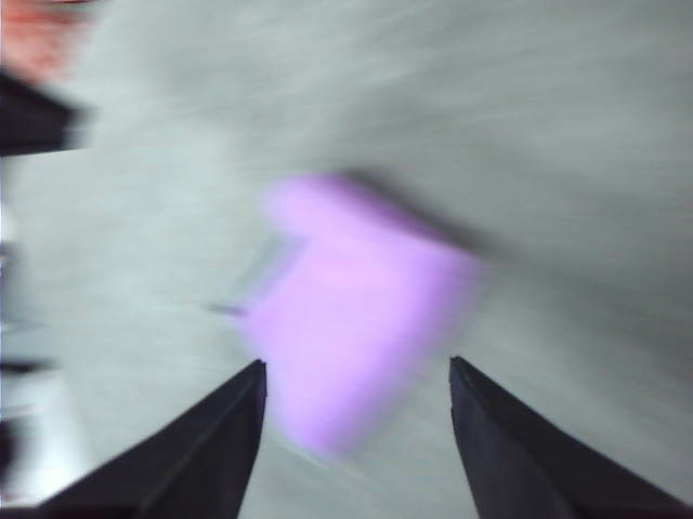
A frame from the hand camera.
### i need the depth for the spot at pixel (211, 182)
About 0.371 m

### Which object has the greater depth, the spot at pixel (412, 140) or the spot at pixel (622, 147)?
The spot at pixel (412, 140)

### Could you tell me how far apart the spot at pixel (453, 340) and the spot at pixel (622, 147) really are?
About 0.110 m

### Need depth of the spot at pixel (417, 452) from the camera.
About 0.222 m

### Work out how far the spot at pixel (278, 441) is from the camera's viewpoint.
About 0.277 m

### How far back from the lens is the spot at pixel (622, 389)?
About 0.188 m

### depth of the spot at pixel (453, 340)
About 0.230 m

